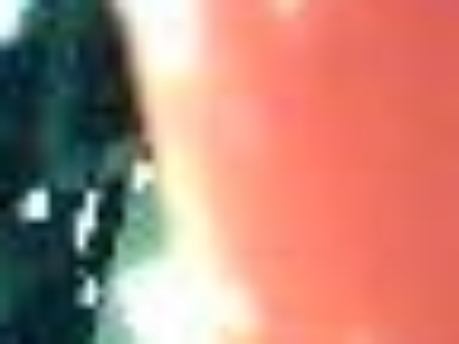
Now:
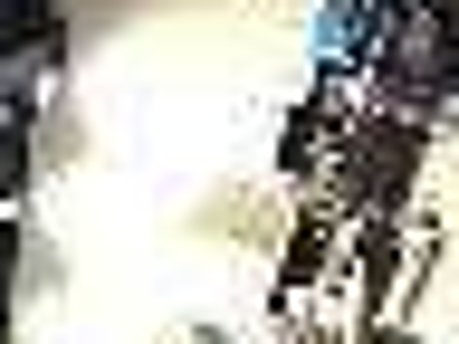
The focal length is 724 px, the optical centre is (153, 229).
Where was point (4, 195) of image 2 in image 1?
[86, 280]
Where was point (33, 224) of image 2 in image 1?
[111, 310]
